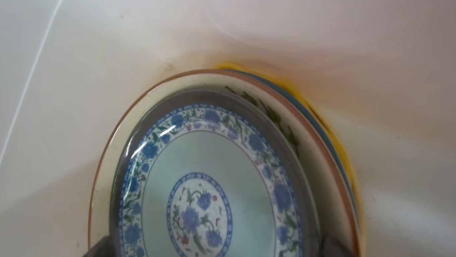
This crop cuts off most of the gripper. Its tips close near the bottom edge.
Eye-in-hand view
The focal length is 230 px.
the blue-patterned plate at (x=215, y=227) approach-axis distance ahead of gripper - 4 centimetres.
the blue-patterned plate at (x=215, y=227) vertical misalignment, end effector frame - 3 centimetres down.
